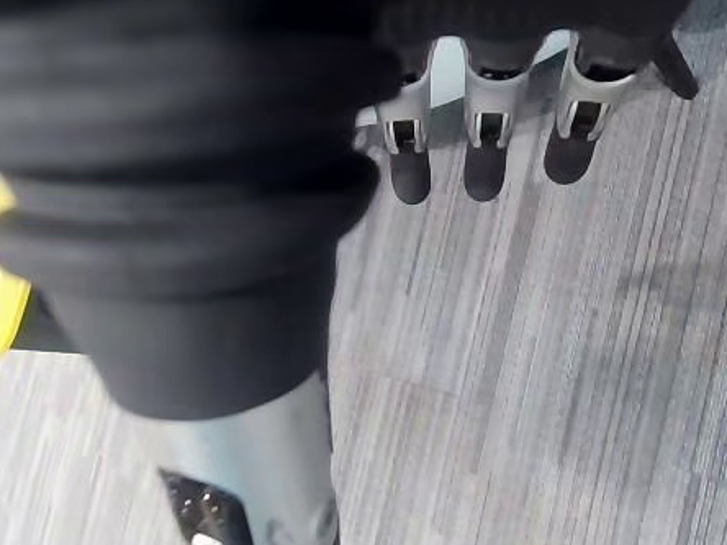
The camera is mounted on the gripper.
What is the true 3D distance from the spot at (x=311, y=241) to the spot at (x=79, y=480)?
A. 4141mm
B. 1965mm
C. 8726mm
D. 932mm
B. 1965mm
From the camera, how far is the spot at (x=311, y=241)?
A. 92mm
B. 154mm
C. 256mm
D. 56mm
D. 56mm
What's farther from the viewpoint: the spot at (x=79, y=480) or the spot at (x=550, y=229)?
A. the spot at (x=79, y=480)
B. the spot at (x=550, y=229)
A. the spot at (x=79, y=480)
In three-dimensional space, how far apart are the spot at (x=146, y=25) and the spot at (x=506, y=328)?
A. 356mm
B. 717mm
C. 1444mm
B. 717mm
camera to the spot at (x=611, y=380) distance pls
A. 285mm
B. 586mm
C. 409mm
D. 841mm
B. 586mm
